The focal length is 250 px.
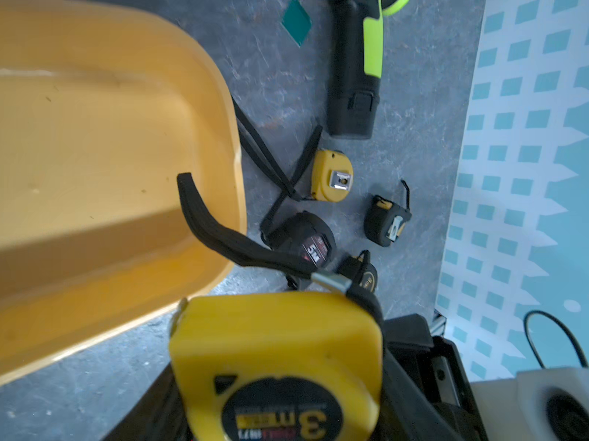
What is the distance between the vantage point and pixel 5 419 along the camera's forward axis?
17.0cm

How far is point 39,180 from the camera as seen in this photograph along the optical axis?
15.4cm

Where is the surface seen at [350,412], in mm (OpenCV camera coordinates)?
(16, 53, 75)

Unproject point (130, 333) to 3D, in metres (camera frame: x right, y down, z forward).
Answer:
(-0.146, 0.095, 0.211)

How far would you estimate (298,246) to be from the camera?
0.263 m

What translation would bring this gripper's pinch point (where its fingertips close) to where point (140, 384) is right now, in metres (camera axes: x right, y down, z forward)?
(-0.139, 0.097, 0.130)

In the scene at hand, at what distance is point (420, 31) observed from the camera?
374 mm

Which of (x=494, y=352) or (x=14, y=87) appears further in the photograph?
(x=494, y=352)

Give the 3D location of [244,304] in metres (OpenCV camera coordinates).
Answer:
(-0.016, 0.024, 0.076)

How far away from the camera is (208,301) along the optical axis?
0.075m

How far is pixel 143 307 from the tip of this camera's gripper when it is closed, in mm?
125

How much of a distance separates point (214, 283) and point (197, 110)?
0.133 m

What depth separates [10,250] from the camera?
0.497 feet

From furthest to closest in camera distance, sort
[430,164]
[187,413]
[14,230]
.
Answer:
[430,164]
[14,230]
[187,413]

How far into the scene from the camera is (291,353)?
0.068 m

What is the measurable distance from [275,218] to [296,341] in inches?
8.53

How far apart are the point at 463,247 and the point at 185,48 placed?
676 millimetres

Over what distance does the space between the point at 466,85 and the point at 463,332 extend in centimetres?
52.5

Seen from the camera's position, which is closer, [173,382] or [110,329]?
[173,382]

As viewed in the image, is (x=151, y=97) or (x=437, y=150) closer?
(x=151, y=97)

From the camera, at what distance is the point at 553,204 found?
49.6cm

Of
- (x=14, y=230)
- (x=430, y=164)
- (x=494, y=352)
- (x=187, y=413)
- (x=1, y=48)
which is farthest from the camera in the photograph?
(x=494, y=352)

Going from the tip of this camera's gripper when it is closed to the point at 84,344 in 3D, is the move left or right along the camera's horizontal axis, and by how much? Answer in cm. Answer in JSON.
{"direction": "left", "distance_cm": 12.1}

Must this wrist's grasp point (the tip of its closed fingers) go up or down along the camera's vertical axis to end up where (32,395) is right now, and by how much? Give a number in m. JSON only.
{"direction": "down", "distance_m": 0.078}

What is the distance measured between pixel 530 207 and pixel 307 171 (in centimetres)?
49.9

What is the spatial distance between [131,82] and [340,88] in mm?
195

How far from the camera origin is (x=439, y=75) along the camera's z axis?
0.432 m
